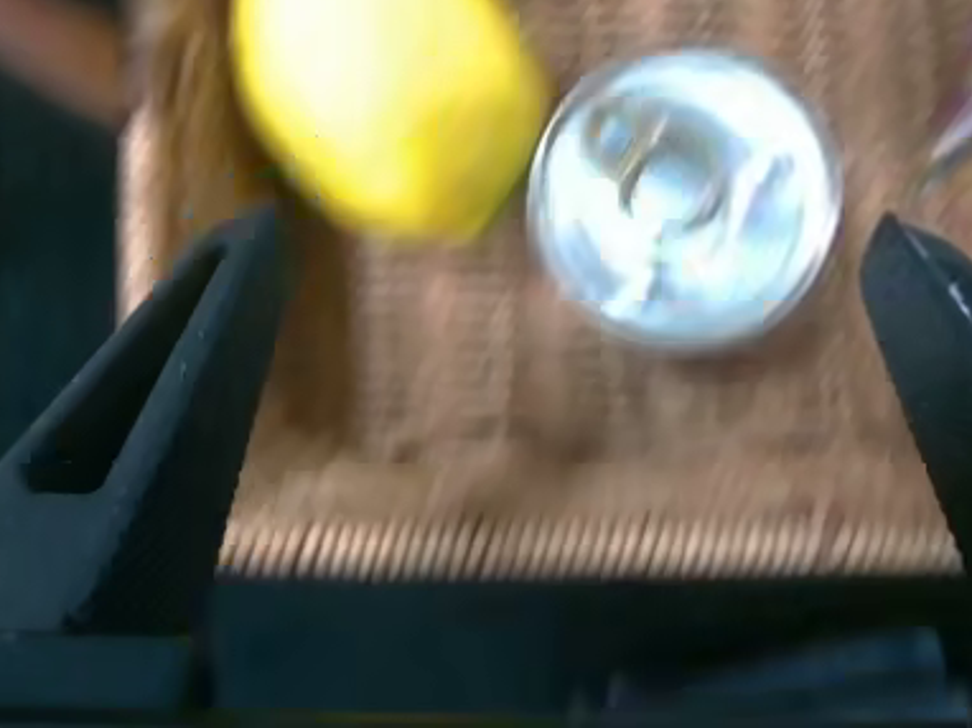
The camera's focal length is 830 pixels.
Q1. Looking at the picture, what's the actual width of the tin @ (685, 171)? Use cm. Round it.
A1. 7 cm

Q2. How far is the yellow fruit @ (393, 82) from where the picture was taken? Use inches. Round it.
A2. 7 in

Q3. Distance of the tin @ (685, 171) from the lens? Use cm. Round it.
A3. 18 cm

